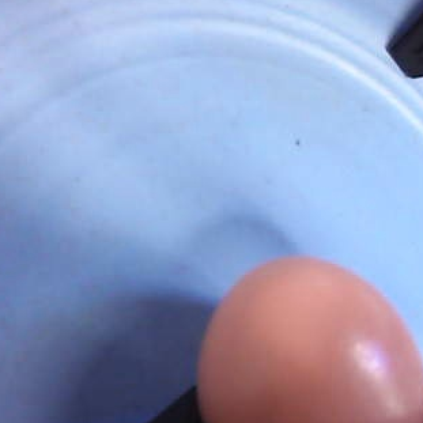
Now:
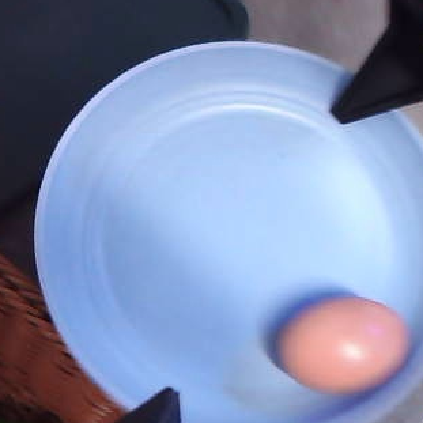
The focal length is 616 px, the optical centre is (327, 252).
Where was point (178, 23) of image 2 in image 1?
out of view
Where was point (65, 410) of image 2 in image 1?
out of view
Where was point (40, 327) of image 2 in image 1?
out of view
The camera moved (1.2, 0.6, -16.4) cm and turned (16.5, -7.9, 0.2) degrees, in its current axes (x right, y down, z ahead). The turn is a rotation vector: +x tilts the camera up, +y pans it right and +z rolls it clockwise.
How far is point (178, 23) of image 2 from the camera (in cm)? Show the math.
In image 1: out of view, so can't triangulate
Depth ≈ 44.9 cm
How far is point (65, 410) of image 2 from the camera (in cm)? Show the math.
In image 1: out of view, so can't triangulate
Depth ≈ 32.4 cm
